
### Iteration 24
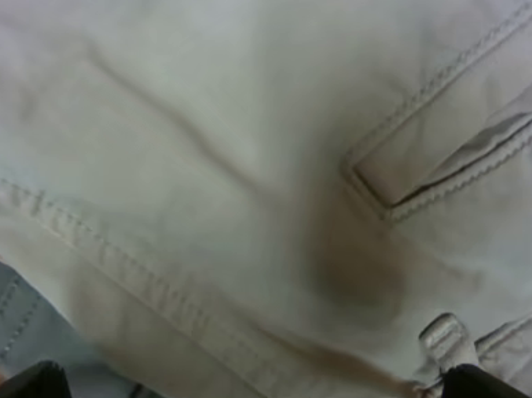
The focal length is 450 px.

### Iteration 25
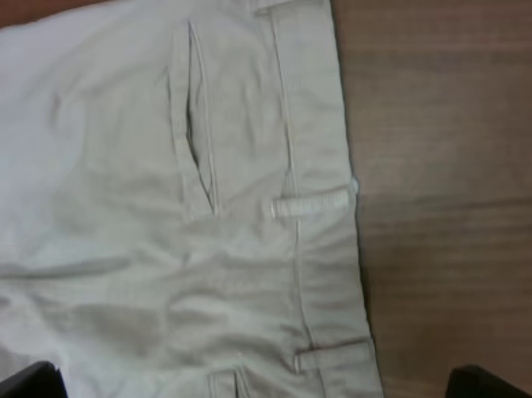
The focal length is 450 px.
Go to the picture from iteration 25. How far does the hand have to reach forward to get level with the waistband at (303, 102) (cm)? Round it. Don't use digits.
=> twenty-five centimetres
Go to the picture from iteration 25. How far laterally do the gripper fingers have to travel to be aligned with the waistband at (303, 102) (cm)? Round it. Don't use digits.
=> right: three centimetres
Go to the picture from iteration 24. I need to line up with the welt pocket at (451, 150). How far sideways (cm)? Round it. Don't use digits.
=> right: five centimetres
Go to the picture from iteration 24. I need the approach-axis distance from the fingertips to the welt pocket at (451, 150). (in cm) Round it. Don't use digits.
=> three centimetres
